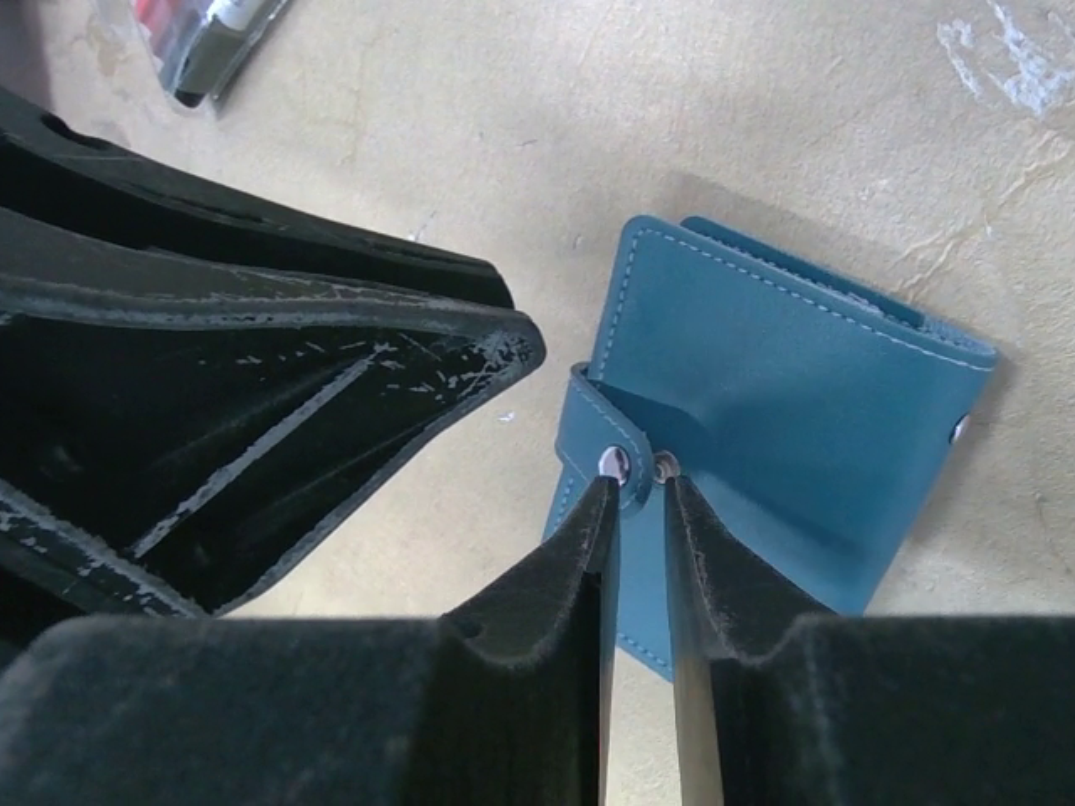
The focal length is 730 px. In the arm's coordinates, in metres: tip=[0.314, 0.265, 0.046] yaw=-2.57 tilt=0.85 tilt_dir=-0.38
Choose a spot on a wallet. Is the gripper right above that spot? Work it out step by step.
Wallet: pixel (795, 387)
Going straight down, the gripper lands at: (686, 467)
Gap right in the picture ≈ 0.024 m
Gap up in the picture ≈ 0.021 m
Picture right, in the arm's axes = (cos(yaw), sin(yaw)) = (cos(-2.57), sin(-2.57)) = (-0.841, -0.541)
Picture up, in the arm's axes = (-sin(yaw), cos(yaw)) = (0.541, -0.841)
Move = gap right × picture right + gap up × picture up = 0.024 × (-0.841, -0.541) + 0.021 × (0.541, -0.841) = (-0.009, -0.031) m
Goal = tip + move = (0.314, 0.265) + (-0.009, -0.031) = (0.305, 0.234) m
Length of the move = √((-0.009)² + (-0.031)²) = 0.032 m
Lined up (within 0.02 m)? 0.032 ≥ 0.02, so no
